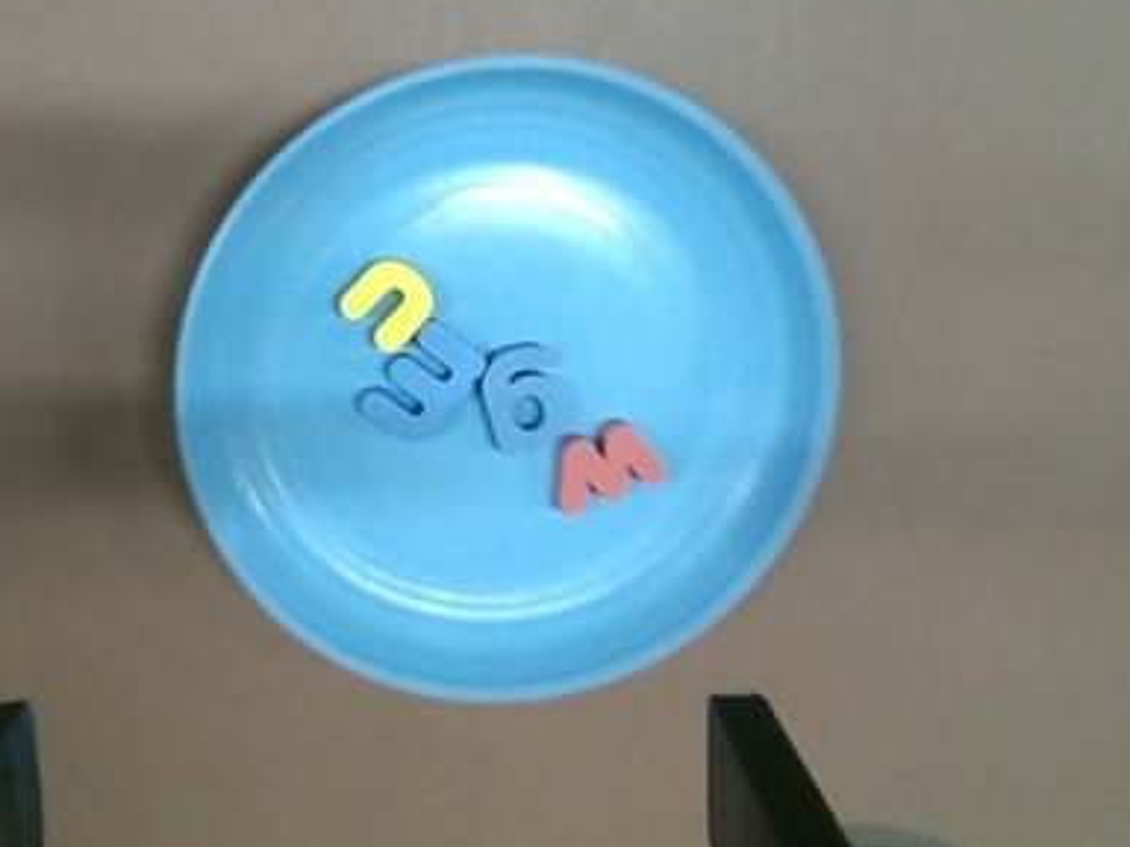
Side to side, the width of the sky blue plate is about 20.1 cm.
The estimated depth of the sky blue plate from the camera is 36.1 cm.
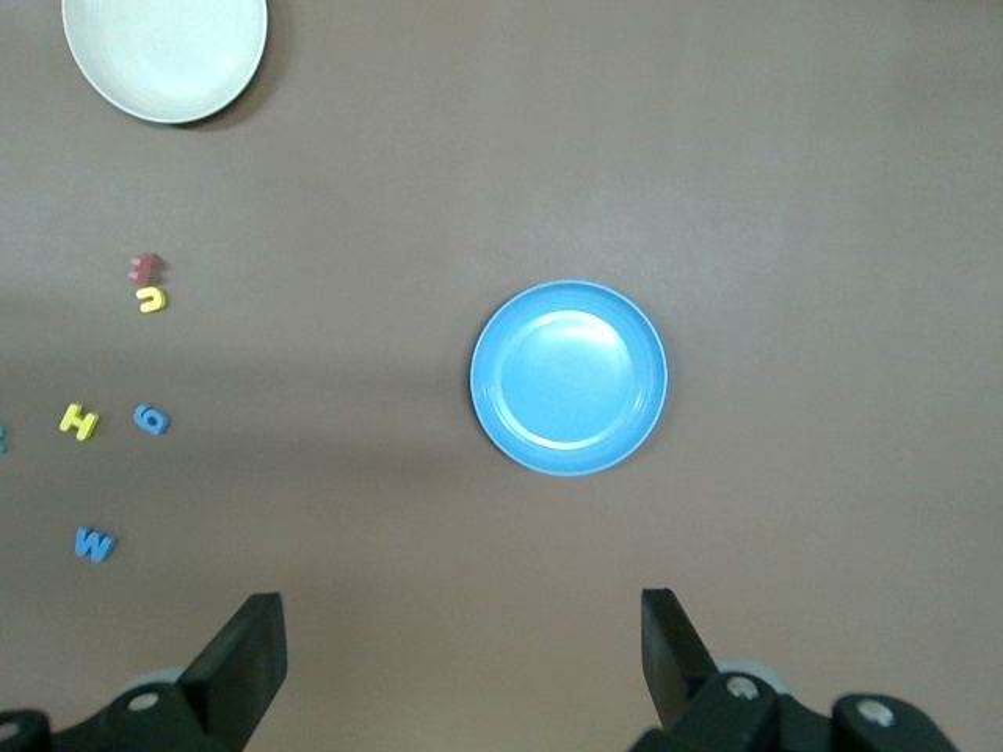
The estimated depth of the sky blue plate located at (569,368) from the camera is 63.2 cm.
